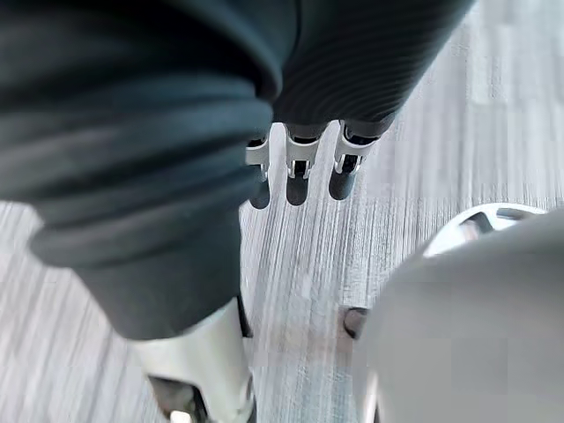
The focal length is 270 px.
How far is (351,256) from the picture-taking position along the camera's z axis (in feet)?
1.831

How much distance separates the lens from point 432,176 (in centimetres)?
54.7

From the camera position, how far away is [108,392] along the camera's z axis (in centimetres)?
65.0

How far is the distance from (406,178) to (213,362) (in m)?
0.589

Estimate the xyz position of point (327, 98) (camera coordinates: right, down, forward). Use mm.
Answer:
(16, -39, 85)

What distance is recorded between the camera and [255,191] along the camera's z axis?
0.071 meters

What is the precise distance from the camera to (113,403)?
0.639 m

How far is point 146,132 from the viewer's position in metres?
0.046

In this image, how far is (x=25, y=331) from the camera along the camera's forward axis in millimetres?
801

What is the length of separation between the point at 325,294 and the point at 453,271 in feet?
1.453

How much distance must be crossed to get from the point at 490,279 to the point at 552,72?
684 mm

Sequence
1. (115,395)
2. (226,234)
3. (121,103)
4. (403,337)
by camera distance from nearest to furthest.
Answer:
(121,103) → (226,234) → (403,337) → (115,395)

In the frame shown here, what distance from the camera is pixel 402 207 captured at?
1.810 feet

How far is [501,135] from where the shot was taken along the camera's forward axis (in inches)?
20.48

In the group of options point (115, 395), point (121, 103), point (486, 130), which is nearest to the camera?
point (121, 103)

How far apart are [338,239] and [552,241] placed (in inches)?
18.48

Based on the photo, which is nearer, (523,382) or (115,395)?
(523,382)

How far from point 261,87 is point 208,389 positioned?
0.237ft

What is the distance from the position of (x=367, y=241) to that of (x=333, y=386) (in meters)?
0.288

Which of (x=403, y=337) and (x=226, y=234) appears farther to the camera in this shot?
(x=403, y=337)

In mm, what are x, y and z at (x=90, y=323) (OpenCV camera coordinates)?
(-505, 277, 722)

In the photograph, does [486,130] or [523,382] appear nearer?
[523,382]

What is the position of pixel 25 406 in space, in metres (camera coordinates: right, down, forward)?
(-0.713, 0.526, 0.733)
